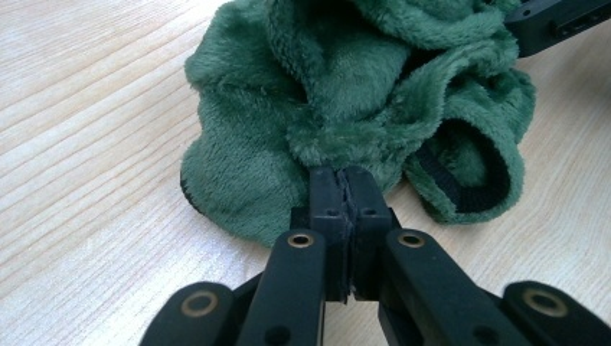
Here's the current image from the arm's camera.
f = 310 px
Operator: Locate the wooden table with one point.
Robot: (79,144)
Operator: depth of the green fleece garment located at (346,92)
Robot: ~0.115 m
